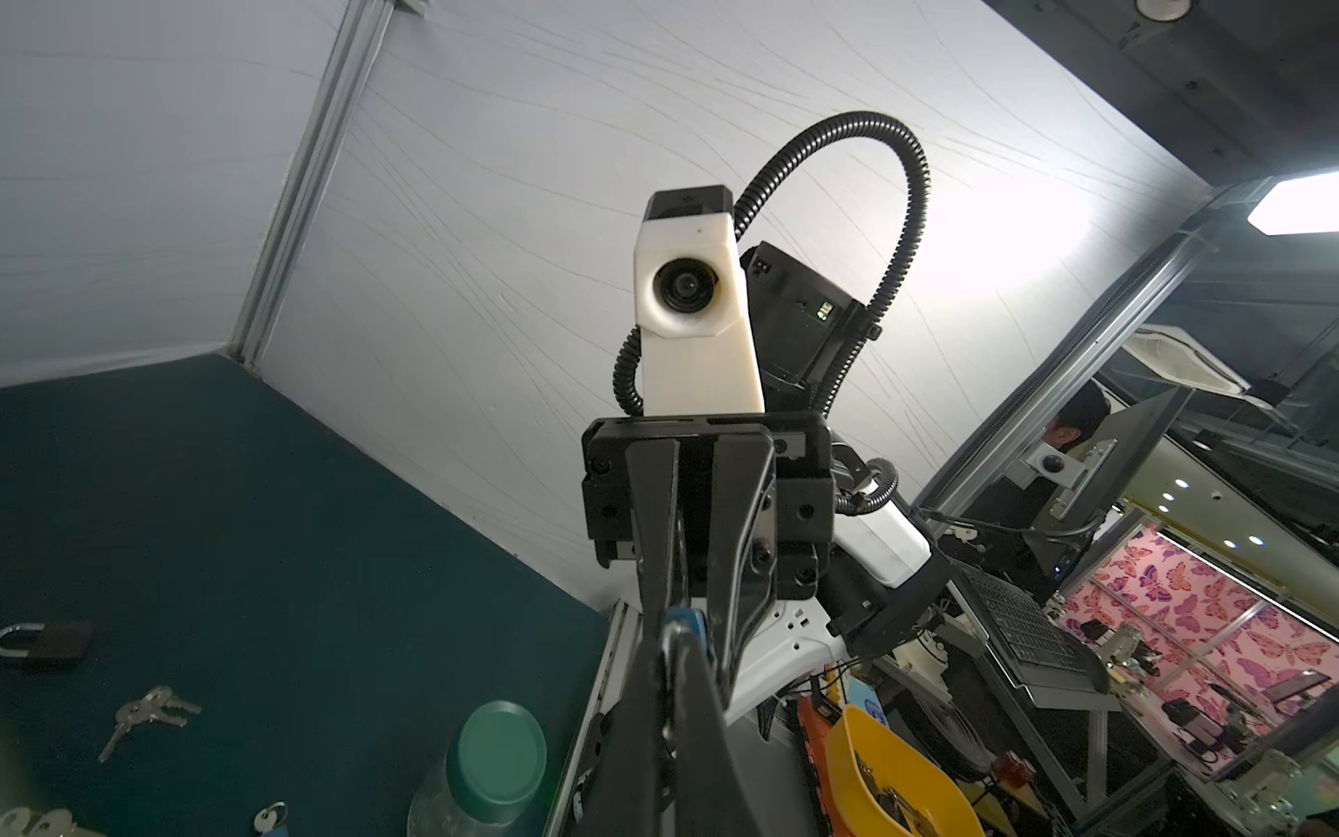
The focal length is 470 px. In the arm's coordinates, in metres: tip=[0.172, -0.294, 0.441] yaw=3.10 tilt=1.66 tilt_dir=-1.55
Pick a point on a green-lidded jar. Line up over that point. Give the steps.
Green-lidded jar: pixel (481, 786)
Going straight down, the gripper lands at: (657, 672)
Offset right in the image ≈ 0.059 m (measured parallel to the ground, though from here the point appears left of the landing spot)
Offset up in the image ≈ 0.179 m (measured parallel to the ground, though from here the point appears below the landing spot)
Image right, in the arm's axes = (cos(yaw), sin(yaw)) = (cos(3.10), sin(3.10)) = (-0.999, 0.042)
Image up, in the arm's axes = (-sin(yaw), cos(yaw)) = (-0.042, -0.999)
Move = offset right × image right + offset up × image up = 0.059 × (-0.999, 0.042) + 0.179 × (-0.042, -0.999) = (-0.066, -0.176) m
Target = tip + move = (0.172, -0.294) + (-0.066, -0.176) = (0.106, -0.470) m
Length of the move = √((-0.066)² + (-0.176)²) = 0.188 m
Lined up to begin with (within 0.02 m)? 0.188 ≥ 0.02, so no
